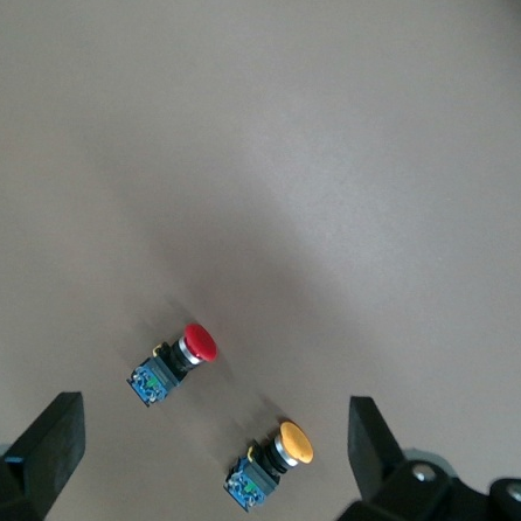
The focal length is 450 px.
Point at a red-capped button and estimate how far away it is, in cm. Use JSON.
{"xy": [199, 340], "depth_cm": 40.1}
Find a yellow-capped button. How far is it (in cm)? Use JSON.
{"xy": [296, 442], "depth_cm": 39.5}
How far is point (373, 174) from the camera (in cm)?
39.9
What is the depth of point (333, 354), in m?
0.41
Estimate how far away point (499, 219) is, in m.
0.39
